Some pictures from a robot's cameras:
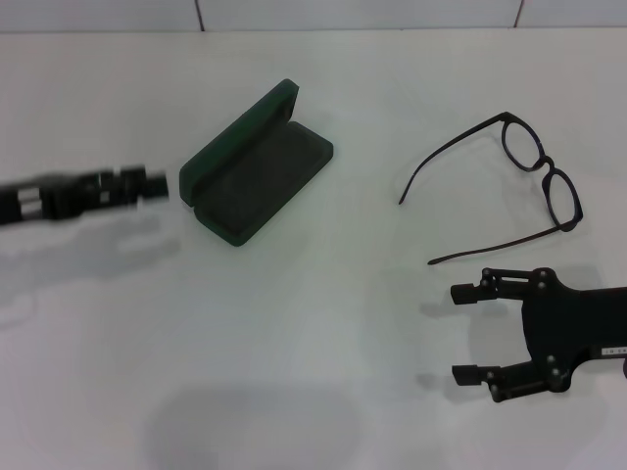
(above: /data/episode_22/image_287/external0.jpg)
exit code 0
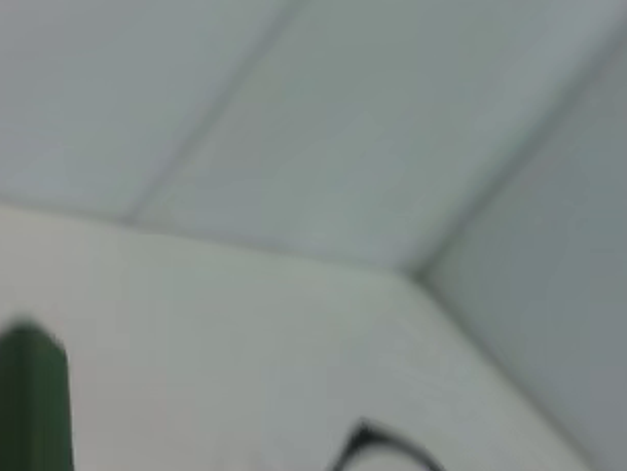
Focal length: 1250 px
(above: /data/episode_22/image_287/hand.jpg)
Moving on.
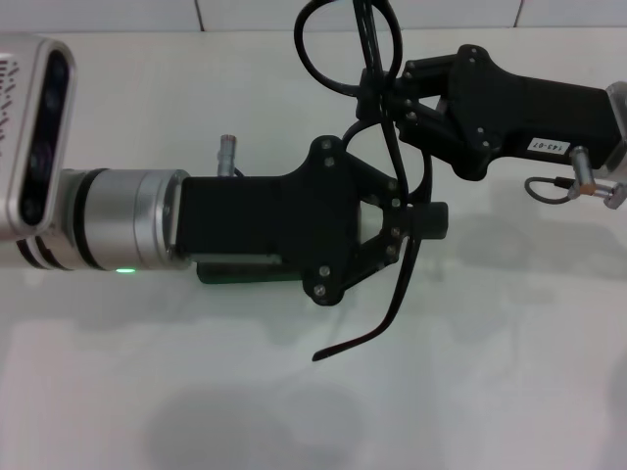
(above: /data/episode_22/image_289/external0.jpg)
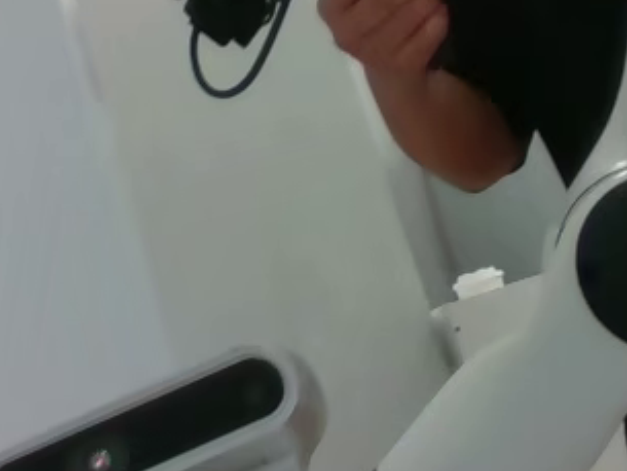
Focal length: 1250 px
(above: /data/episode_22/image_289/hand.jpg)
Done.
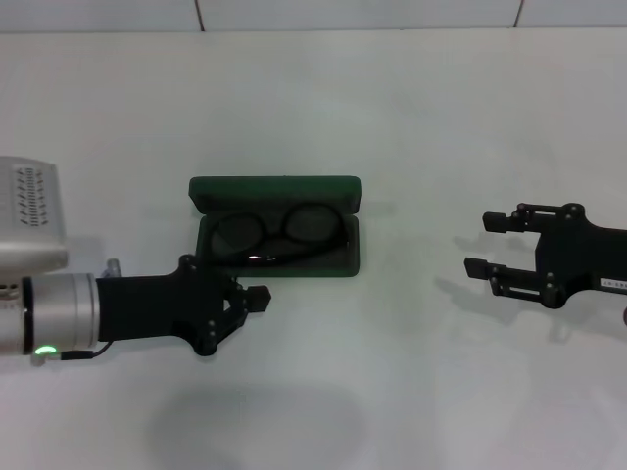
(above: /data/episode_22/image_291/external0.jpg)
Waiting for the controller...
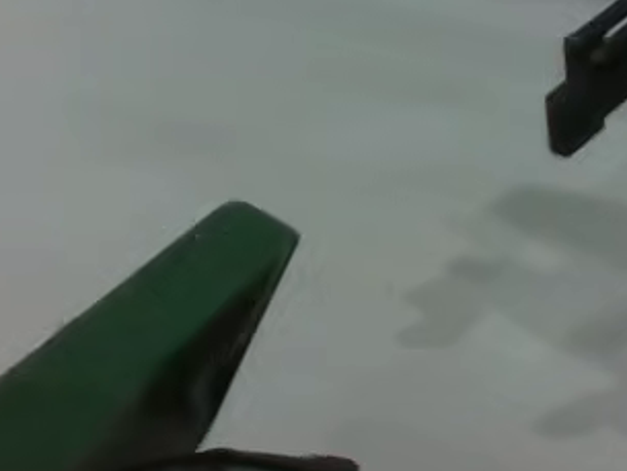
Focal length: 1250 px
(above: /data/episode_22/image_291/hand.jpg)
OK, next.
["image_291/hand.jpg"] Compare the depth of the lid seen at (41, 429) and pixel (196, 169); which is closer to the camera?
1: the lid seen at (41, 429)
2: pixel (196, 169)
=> 1
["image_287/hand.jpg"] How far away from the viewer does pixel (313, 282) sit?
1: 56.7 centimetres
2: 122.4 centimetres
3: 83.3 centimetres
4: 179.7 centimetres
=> 3
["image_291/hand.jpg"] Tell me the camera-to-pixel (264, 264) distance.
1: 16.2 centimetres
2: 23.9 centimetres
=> 2
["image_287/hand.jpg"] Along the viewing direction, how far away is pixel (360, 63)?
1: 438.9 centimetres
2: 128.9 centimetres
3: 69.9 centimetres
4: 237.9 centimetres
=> 3
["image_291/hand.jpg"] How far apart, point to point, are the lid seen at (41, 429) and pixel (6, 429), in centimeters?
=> 0.5 centimetres
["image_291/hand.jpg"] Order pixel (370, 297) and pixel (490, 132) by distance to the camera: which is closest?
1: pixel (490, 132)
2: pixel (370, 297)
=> 2
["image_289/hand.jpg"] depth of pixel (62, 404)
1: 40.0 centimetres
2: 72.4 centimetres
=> 2
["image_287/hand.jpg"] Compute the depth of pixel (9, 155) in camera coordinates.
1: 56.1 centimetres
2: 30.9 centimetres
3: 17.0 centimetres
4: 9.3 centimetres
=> 1
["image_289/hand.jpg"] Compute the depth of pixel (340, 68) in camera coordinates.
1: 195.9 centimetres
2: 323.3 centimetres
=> 1
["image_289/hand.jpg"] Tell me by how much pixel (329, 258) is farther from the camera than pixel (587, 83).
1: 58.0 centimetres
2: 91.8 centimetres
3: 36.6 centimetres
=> 2
